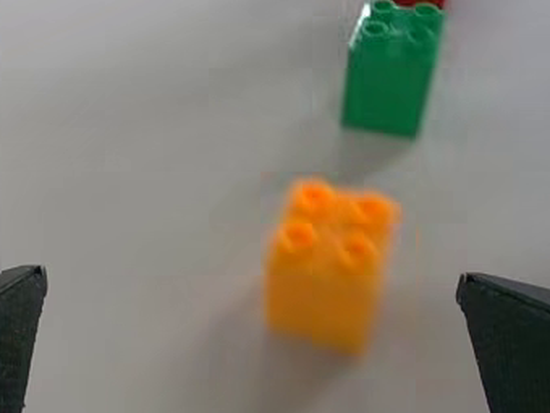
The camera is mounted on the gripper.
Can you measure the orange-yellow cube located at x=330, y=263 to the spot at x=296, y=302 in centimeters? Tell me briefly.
About 2.0 centimetres.
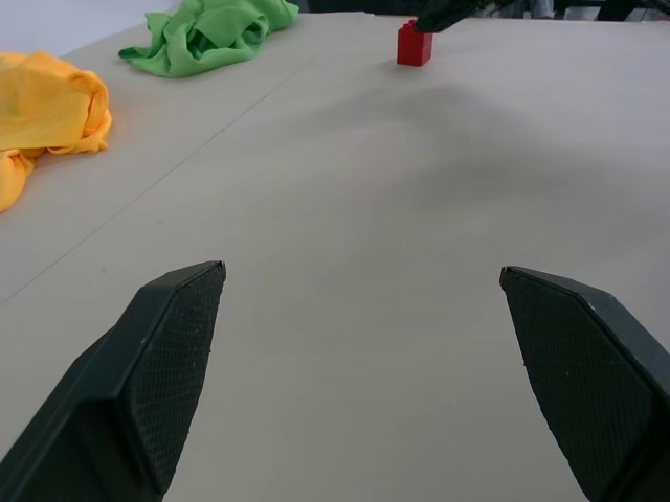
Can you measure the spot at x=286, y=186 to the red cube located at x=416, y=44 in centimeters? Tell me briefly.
About 26.5 centimetres.
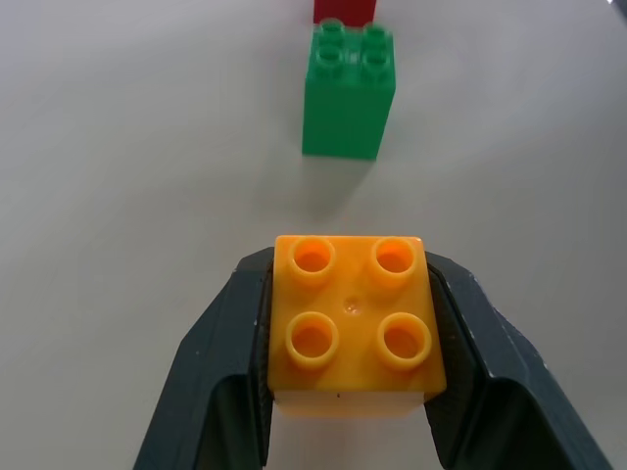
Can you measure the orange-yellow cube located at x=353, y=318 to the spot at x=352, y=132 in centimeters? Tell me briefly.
About 8.9 centimetres.
